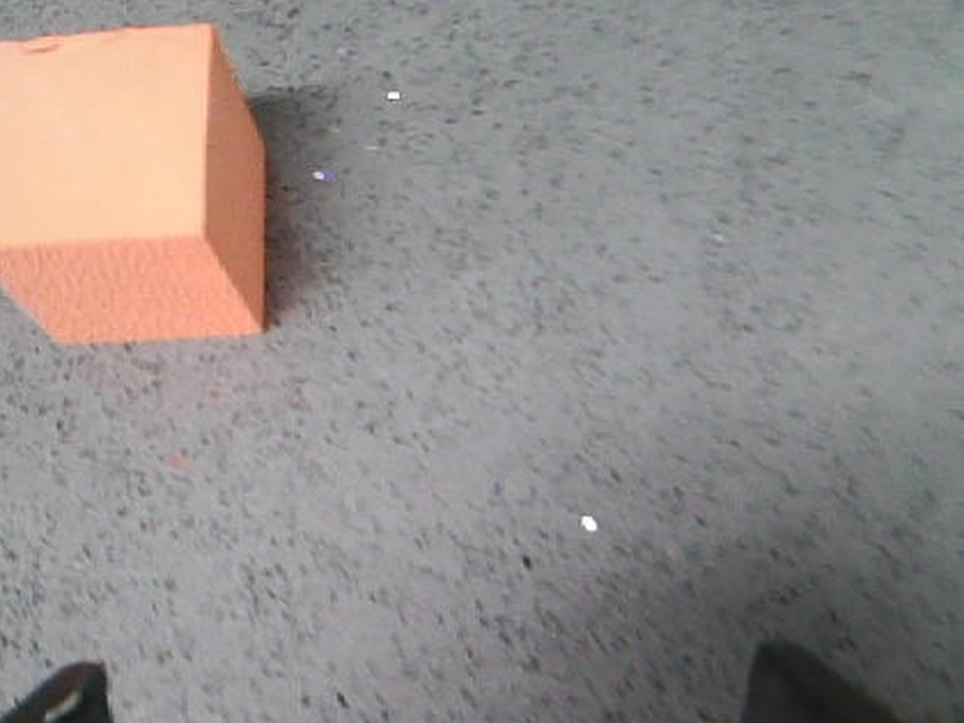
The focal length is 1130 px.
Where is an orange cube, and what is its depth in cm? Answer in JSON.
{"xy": [118, 148], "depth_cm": 28.1}
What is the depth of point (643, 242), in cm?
32.4
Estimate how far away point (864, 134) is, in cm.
32.9
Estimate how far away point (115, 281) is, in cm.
29.2
